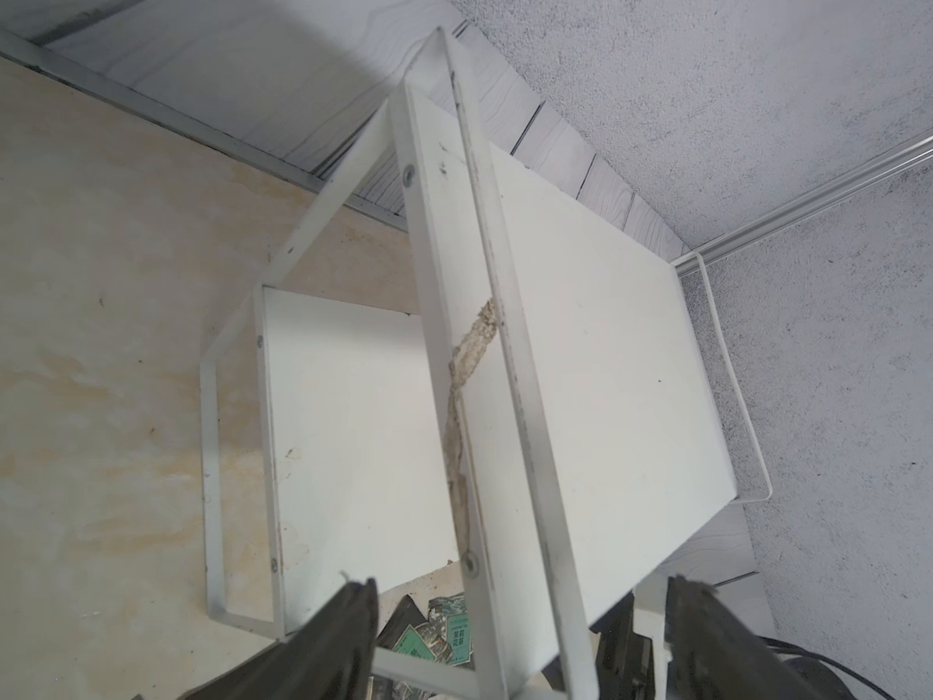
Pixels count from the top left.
Question: Check: the brownish strip seen at (475, 345) lies to the left of the end effector? Return JSON.
Answer: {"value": true}

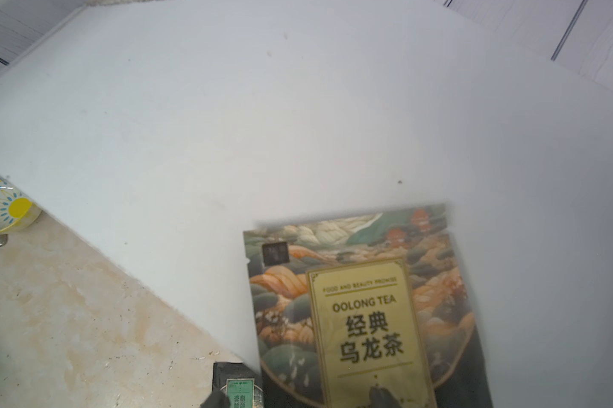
Question: Check: the oolong tea bag seen at (362, 315) lies to the left of the end effector? Return JSON.
Answer: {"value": false}

